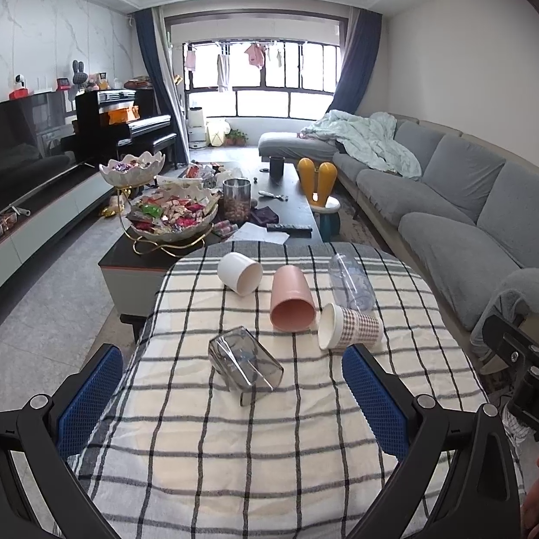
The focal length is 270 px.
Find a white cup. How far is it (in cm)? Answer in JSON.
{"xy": [240, 273], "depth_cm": 45.9}
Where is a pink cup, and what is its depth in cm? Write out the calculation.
Position in the image: (292, 305)
Edges: (270, 298), (313, 299)
Size in the image = sqrt((313 - 270)**2 + (299 - 298)**2) = 43 px
Physical size ~ 6.6 cm
Depth = focal length * physical size / size in the image = 270 * 6.6 / 43 = 41.4 cm
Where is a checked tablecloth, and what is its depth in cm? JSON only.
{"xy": [235, 444], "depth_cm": 27.6}
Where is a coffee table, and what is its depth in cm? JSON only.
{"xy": [145, 253], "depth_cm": 78.8}
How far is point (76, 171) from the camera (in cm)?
193.3
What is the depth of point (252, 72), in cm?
358.1
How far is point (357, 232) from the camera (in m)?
1.706
